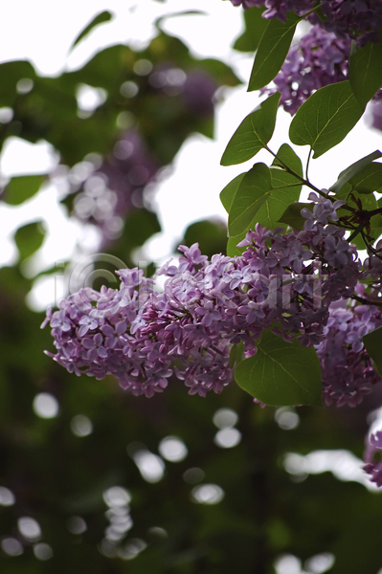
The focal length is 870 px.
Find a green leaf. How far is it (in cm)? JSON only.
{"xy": [281, 373], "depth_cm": 49.1}
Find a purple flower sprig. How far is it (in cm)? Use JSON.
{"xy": [210, 308], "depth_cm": 44.5}
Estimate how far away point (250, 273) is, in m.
0.44
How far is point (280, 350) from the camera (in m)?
0.49
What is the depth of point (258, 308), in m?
0.44
